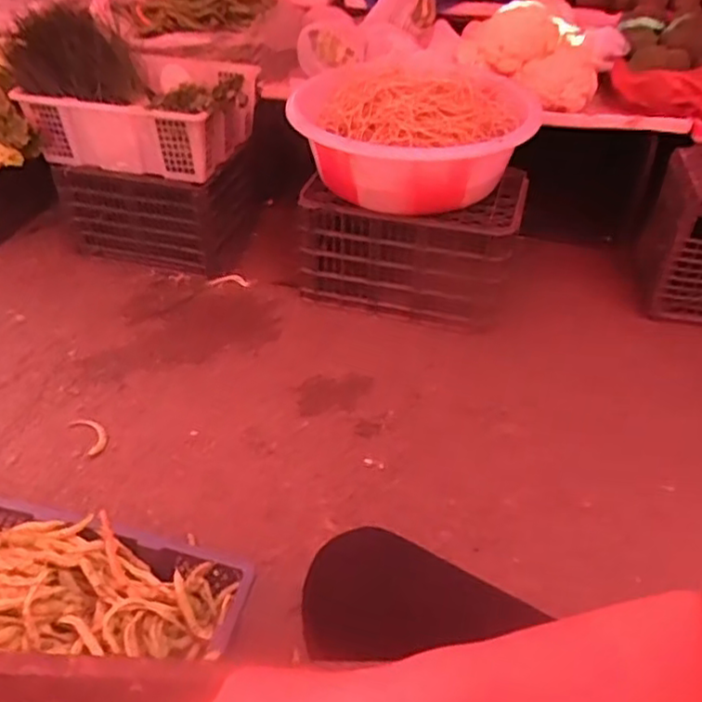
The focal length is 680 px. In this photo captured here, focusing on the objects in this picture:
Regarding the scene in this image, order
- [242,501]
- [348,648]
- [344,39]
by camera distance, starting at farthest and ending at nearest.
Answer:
1. [344,39]
2. [242,501]
3. [348,648]

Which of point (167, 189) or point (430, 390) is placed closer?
point (430, 390)

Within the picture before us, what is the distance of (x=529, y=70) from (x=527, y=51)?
5.3 centimetres

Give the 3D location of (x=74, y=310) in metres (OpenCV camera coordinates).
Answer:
(-0.648, -0.095, 1.601)

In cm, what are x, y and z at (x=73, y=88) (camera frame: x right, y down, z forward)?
(-67.5, -63.9, 166.2)

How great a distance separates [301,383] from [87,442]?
0.422 metres

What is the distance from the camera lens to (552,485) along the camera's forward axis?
123.0cm

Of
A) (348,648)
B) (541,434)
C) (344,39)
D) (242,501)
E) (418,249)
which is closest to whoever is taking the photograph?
(348,648)

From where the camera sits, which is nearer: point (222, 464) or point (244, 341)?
point (222, 464)

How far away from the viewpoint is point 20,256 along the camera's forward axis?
181.2 cm

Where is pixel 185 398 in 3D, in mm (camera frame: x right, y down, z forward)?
(-334, 96, 1375)

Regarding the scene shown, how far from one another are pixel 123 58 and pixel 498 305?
110.5 cm

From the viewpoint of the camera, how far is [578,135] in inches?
64.93

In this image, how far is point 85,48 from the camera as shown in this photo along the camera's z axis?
5.225 ft

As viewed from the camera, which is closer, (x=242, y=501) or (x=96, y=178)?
(x=242, y=501)

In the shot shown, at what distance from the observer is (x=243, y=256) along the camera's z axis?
1.804 metres

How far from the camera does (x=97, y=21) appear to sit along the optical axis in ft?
5.734

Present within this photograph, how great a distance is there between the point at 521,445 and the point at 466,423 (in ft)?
0.365

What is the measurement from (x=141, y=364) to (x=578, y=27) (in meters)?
1.536

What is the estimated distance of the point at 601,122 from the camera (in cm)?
171.5

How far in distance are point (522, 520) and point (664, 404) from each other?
47.2 cm

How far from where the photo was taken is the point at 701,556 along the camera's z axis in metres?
1.124

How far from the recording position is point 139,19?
1.824 meters
